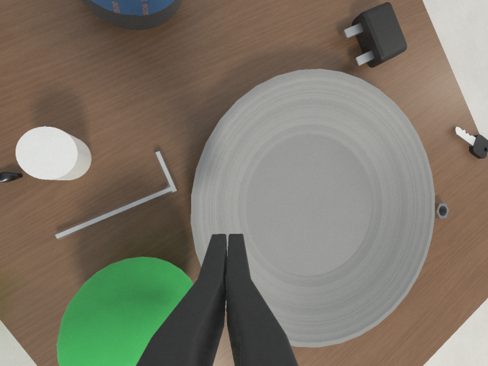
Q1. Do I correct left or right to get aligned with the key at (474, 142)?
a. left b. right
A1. b. right

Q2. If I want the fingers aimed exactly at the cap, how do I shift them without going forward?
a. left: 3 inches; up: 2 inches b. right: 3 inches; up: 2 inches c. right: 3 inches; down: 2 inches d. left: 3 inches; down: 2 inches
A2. a. left: 3 inches; up: 2 inches

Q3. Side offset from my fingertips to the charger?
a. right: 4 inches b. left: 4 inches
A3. a. right: 4 inches

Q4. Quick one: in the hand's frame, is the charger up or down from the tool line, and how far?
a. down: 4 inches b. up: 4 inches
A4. b. up: 4 inches

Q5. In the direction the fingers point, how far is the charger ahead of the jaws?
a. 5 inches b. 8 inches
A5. a. 5 inches

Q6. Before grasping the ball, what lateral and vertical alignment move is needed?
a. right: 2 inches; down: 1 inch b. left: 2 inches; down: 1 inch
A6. b. left: 2 inches; down: 1 inch

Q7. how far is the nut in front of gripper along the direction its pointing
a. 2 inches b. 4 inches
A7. b. 4 inches

